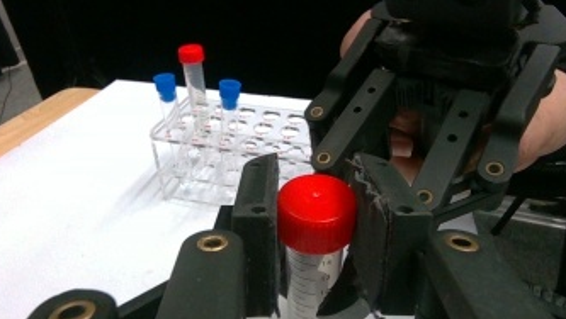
1. Need depth of the spot at pixel <269, 109> from the camera. (in cm) Tell me briefly.
Close to 35.4 cm.
2. Estimate the distance that separates the spot at pixel <269, 109> and the spot at pixel <298, 265>. (in cm) Tell me briefly.
roughly 26.1 cm
3. Estimate depth: the spot at pixel <249, 179>. (in cm) Tell me briefly.
The camera is 9.4 cm from the spot at pixel <249, 179>.
4. What's the range from the camera to the spot at pixel <5, 126>? (in cm) Tell me briefly.
About 50.2 cm from the camera.
